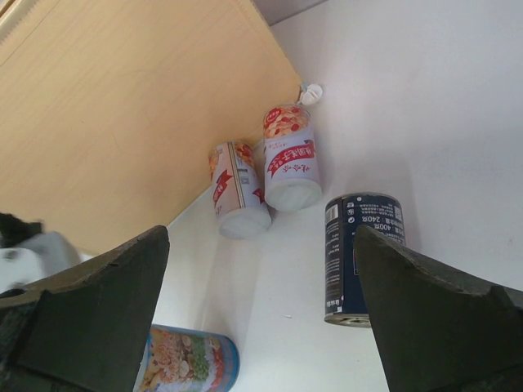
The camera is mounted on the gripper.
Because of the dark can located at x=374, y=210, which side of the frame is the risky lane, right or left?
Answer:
Right.
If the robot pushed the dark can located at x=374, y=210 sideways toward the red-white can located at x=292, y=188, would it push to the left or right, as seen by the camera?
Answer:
Left.
